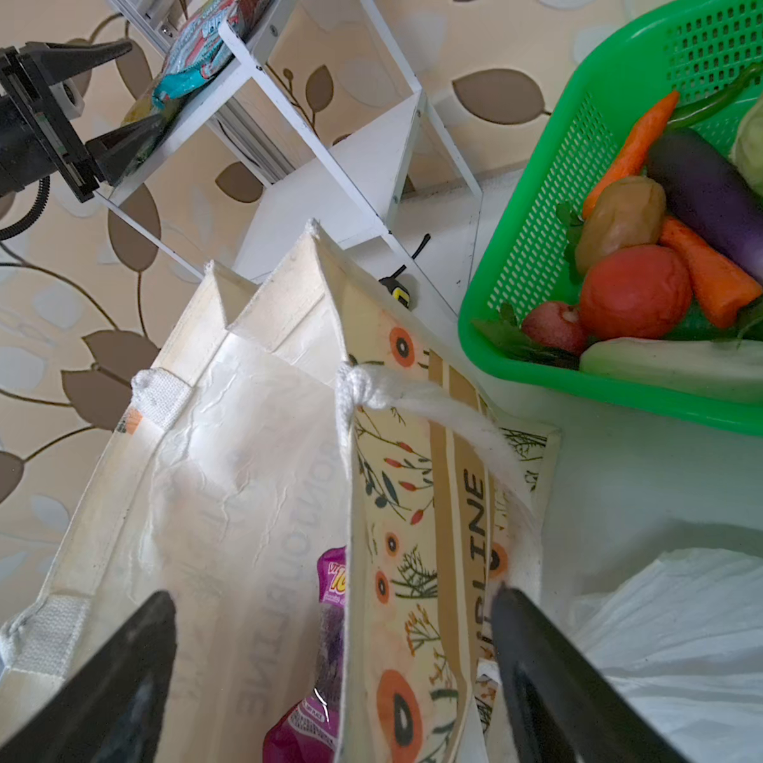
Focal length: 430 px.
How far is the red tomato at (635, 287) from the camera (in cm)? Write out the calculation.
Real span ≈ 6.6 cm
Opposite edges: (635, 247), (636, 337)
Apparent span = √((636 − 635)² + (337 − 247)²) = 90 px
Distance = focal length × real span / apparent span = 430 × 6.6 / 90 = 31.5 cm
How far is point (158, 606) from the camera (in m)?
0.089
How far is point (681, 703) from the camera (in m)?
0.240
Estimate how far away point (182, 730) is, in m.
0.274
